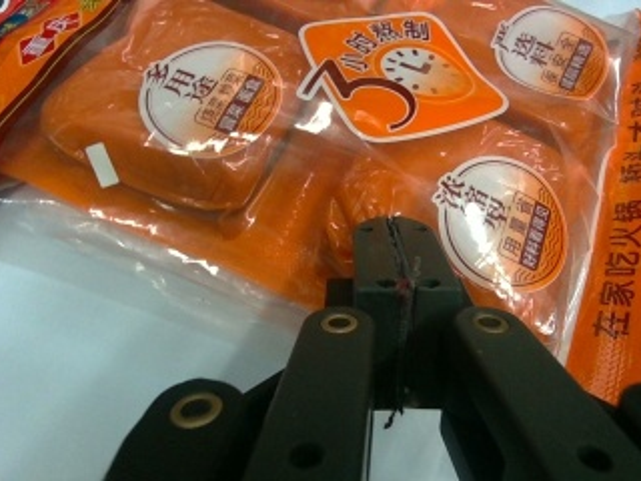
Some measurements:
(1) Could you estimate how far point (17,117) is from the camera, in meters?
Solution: 0.105 m.
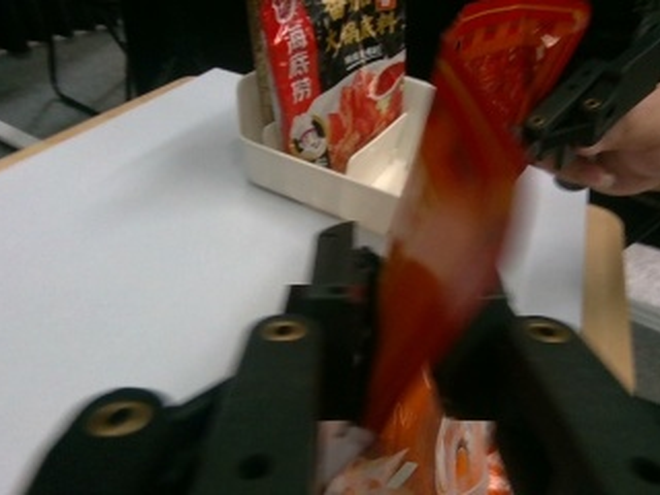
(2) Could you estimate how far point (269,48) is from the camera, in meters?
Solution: 0.327 m.
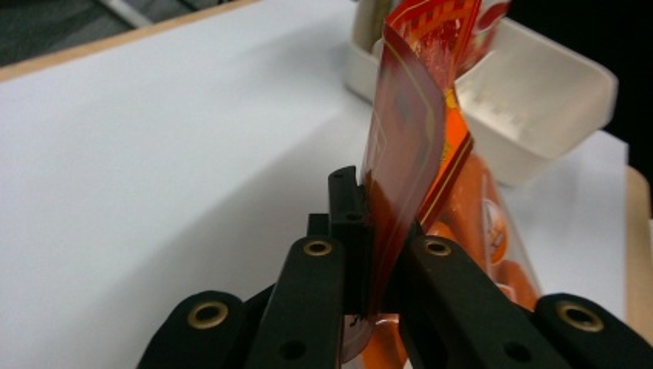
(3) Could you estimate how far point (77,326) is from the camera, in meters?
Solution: 0.171 m.
